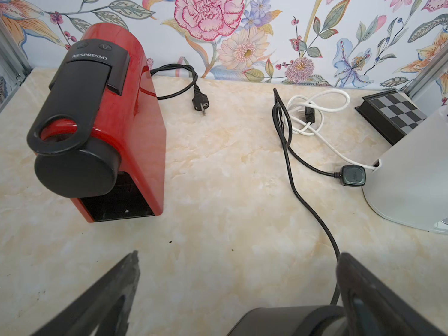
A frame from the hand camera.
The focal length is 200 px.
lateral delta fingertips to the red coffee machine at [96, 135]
0.125 m to the left
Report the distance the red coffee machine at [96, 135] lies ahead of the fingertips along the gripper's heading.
0.102 m
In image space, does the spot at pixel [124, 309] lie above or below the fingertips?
below
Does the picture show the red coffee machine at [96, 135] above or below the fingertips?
above
